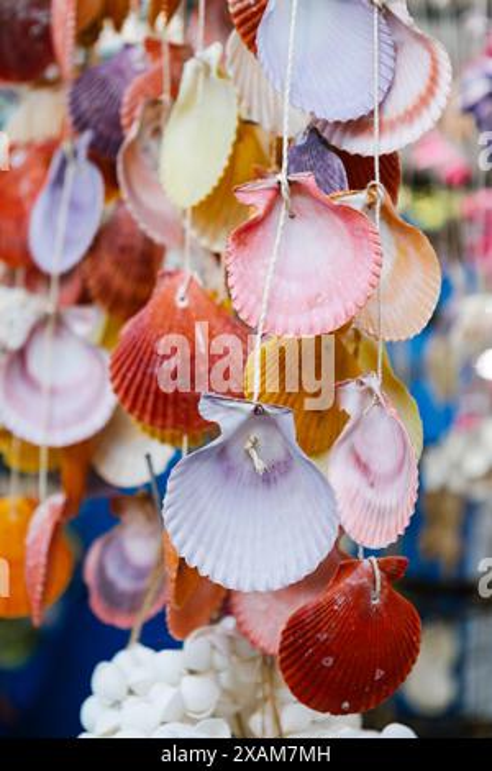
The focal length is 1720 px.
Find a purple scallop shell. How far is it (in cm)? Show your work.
Position in the image: (77, 212)
Edge pixels: (51, 273), (86, 133)
Apparent span = √((86 − 51)² + (273 − 133)²) = 144 px
True span ≈ 6.2 cm
Depth = focal length × true span / apparent span = 1720 × 6.2 / 144 = 74.1 cm
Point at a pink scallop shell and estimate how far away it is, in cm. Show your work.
Position in the image: (373, 468)
Edge pixels: (364, 378), (379, 548)
Apparent span = √((379 − 364)² + (548 − 378)²) = 171 px
True span ≈ 5.6 cm
Depth = focal length × true span / apparent span = 1720 × 5.6 / 171 = 56.3 cm
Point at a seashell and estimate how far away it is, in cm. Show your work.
Position in the image: (251, 501)
Edge pixels: (227, 399), (269, 589)
Apparent span = √((269 − 227)² + (589 − 399)²) = 195 px
True span ≈ 6.2 cm
Depth = focal length × true span / apparent span = 1720 × 6.2 / 195 = 54.7 cm
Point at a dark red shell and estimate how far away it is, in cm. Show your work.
Position in the image: (351, 640)
Edge pixels: (309, 706), (404, 558)
Apparent span = √((404 − 309)² + (706 − 558)²) = 176 px
True span ≈ 5.9 cm
Depth = focal length × true span / apparent span = 1720 × 5.9 / 176 = 57.7 cm
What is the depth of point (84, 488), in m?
0.740
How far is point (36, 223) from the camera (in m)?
0.744
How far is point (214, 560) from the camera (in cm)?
54.6
